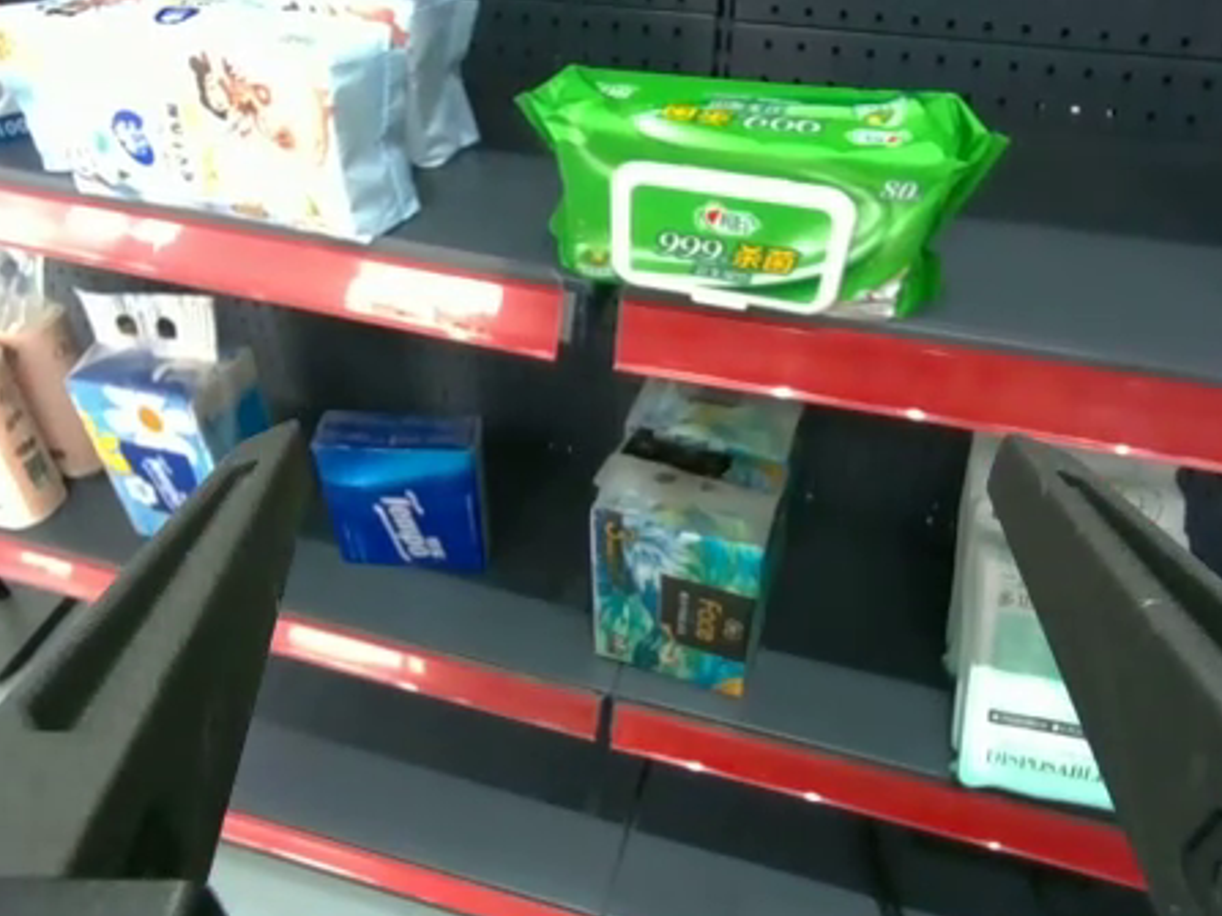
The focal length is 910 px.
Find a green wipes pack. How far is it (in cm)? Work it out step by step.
Location: (764, 198)
Endpoints: (564, 180), (956, 209)
Apparent size = √((956 − 564)² + (209 − 180)²) = 393 px
Real size ≈ 18.5 cm
Depth = focal length × real size ÷ apparent size = 910 × 18.5 ÷ 393 = 42.8 cm
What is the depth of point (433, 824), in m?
1.044
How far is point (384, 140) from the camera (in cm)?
50.5
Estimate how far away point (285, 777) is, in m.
1.087
